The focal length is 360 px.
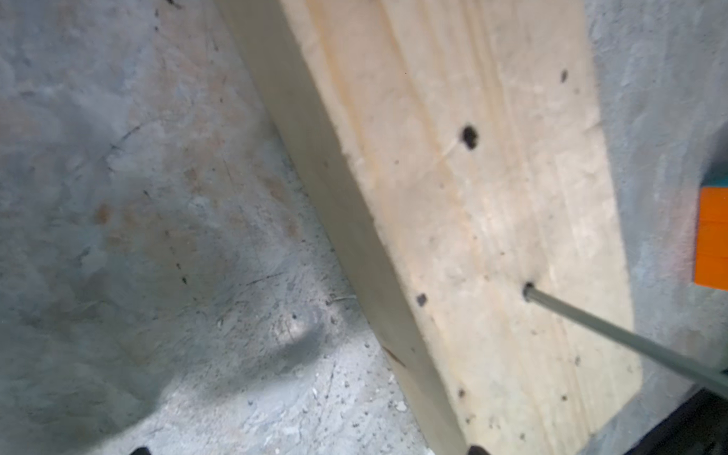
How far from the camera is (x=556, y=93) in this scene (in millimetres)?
107

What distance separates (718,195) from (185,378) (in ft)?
0.904

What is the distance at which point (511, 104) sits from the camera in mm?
100

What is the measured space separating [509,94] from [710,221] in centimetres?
20.0

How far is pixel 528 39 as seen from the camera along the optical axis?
0.100 meters

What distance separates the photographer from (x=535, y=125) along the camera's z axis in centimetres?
10.5

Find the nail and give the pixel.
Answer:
(653, 353)

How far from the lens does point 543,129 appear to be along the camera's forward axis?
0.107 m

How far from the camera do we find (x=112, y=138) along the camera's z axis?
8.8cm

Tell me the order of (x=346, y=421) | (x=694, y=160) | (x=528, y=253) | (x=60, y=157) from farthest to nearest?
(x=694, y=160) > (x=346, y=421) > (x=528, y=253) > (x=60, y=157)

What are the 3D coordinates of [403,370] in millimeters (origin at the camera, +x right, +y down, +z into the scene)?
(13, 48, 126)

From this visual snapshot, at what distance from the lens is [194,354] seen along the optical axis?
4.09 inches

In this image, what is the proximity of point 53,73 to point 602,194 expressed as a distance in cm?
15.7

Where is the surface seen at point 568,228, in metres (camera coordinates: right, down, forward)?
(0.059, 0.001, 0.117)

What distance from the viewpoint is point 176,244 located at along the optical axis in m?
0.098

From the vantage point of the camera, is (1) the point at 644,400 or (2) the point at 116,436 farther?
(1) the point at 644,400

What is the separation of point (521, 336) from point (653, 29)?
0.517 ft

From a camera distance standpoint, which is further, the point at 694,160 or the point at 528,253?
the point at 694,160
